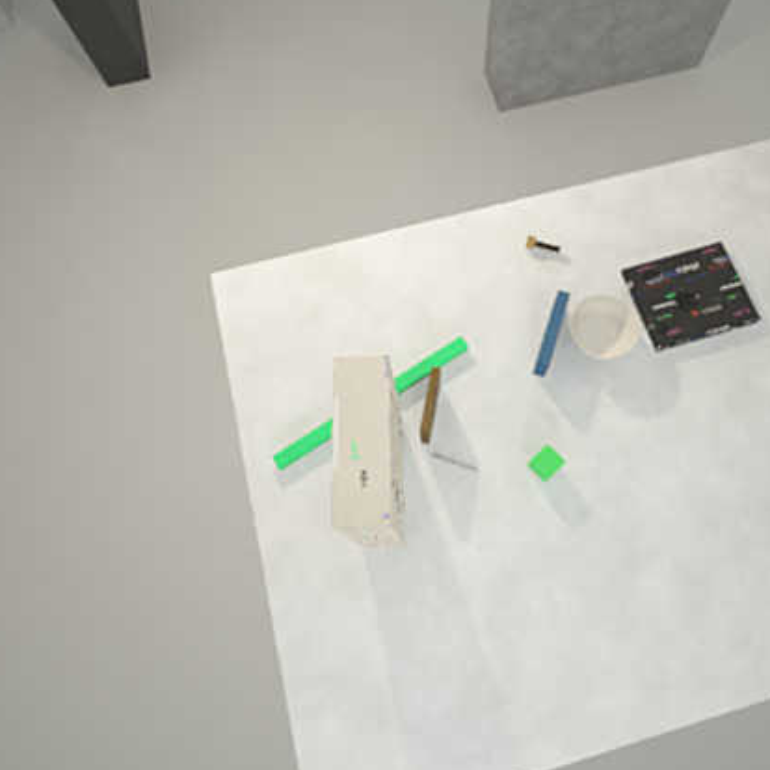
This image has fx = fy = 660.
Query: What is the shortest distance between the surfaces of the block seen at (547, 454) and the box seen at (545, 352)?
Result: ~9.7 cm
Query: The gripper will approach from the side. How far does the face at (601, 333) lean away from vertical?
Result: ~90°
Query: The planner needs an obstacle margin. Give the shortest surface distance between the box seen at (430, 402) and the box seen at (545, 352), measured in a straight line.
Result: ~12.4 cm
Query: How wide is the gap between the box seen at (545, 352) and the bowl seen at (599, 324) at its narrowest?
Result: ~0.8 cm
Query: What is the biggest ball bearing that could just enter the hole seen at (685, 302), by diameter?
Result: ~3.2 cm
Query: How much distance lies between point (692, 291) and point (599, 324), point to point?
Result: ~14.1 cm
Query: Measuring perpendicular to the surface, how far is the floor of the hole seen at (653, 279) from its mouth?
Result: ~0.8 cm
